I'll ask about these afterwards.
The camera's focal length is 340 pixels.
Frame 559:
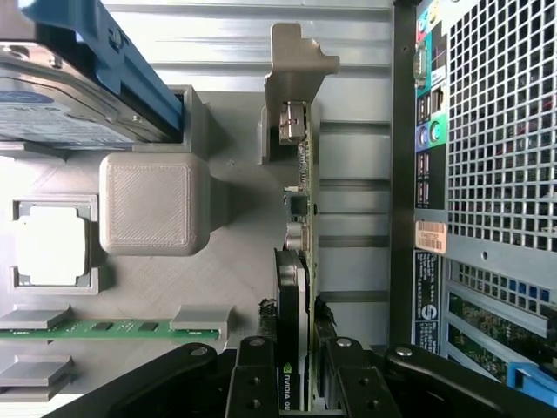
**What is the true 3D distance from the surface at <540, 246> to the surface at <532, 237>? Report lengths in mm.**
5 millimeters

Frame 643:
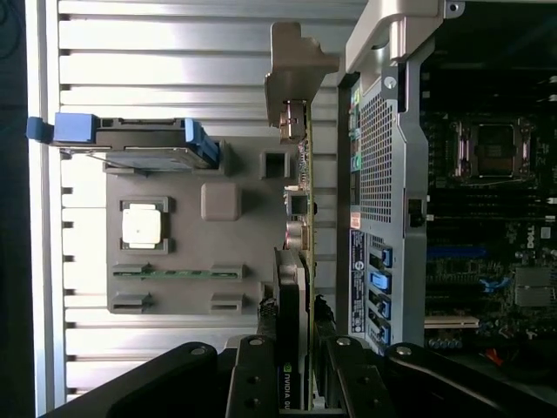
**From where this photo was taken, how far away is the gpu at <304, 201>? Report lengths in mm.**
149 millimeters

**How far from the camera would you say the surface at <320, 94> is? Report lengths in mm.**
407 millimeters

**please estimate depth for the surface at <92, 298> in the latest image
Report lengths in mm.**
407 millimeters

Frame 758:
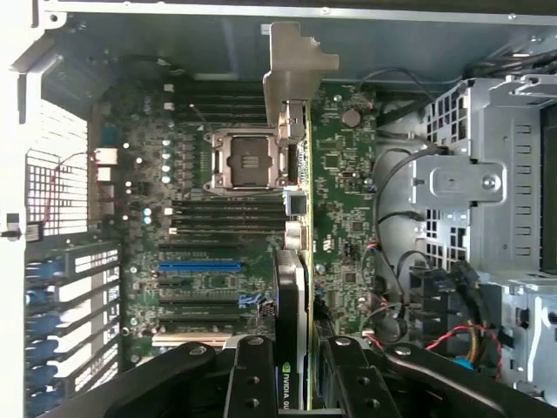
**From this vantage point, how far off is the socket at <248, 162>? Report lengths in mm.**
384 millimeters

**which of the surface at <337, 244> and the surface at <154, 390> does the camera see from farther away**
the surface at <337, 244>

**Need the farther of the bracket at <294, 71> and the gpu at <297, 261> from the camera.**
the gpu

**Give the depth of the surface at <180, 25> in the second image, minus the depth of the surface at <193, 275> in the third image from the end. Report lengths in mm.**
160 millimeters

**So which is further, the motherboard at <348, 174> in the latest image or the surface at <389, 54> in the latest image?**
the motherboard at <348, 174> in the latest image

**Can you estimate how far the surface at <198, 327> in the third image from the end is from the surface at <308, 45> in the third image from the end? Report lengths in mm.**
173 millimeters

